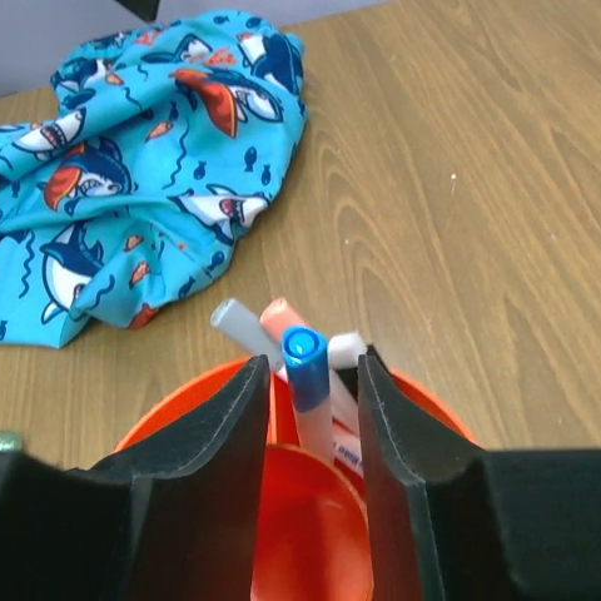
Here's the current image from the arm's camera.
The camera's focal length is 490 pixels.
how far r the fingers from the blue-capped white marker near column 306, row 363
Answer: About 19 mm
